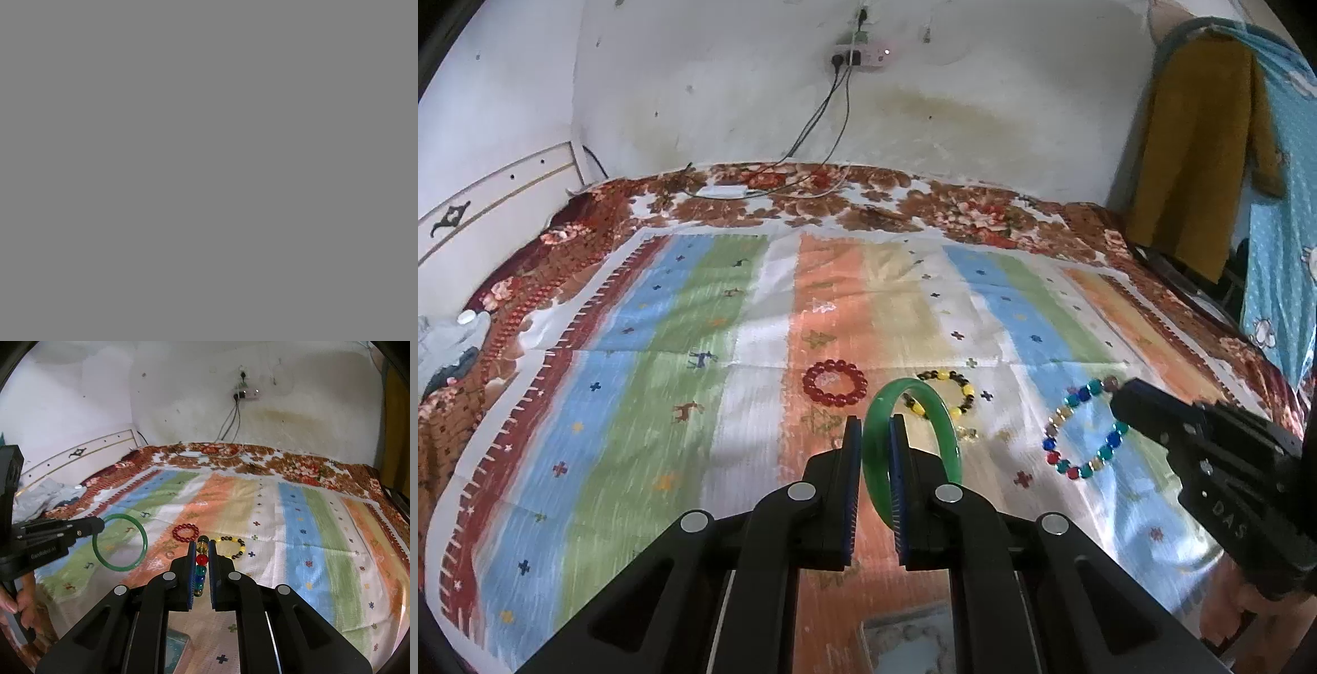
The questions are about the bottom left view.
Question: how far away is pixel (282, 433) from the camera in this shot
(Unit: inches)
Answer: 33.9 in.

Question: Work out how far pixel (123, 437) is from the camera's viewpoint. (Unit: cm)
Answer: 108.7 cm.

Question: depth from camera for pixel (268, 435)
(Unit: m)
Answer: 0.910 m.

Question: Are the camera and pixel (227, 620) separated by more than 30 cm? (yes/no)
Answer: No.

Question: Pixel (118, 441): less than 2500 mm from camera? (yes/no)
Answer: Yes.

